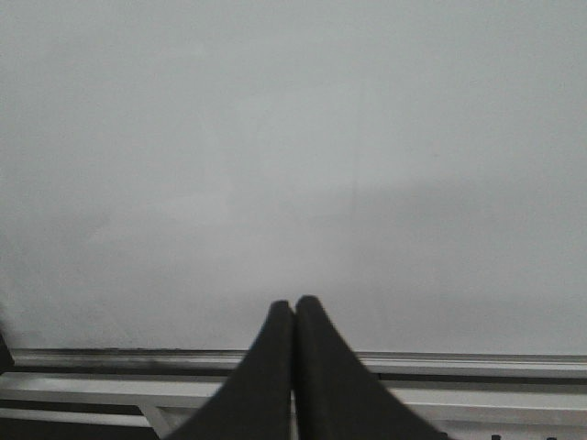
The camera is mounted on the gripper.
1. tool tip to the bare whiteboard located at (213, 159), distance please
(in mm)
154mm
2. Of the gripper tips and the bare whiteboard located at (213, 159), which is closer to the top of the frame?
the bare whiteboard located at (213, 159)
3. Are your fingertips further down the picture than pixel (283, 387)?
no
